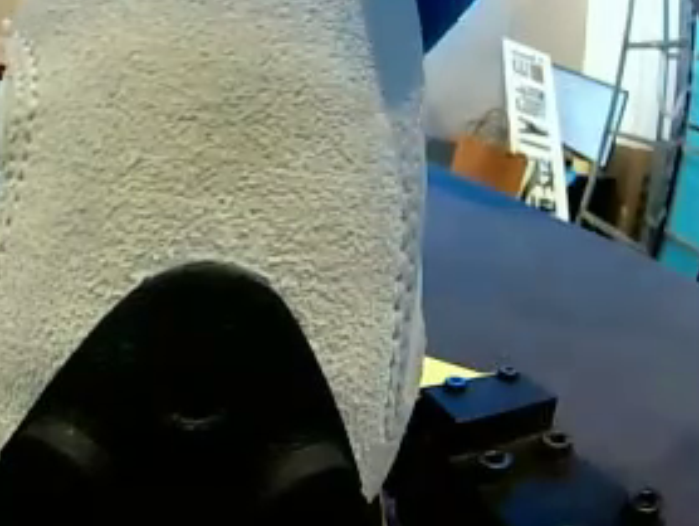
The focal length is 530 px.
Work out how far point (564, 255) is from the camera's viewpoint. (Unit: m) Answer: about 0.347 metres
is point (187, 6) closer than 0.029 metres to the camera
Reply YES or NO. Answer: NO
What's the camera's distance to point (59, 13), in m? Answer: about 0.051 metres
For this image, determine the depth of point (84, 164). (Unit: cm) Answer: about 5.3 centimetres
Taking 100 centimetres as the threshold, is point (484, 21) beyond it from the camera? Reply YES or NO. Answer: YES
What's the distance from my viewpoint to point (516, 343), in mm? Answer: about 220 millimetres
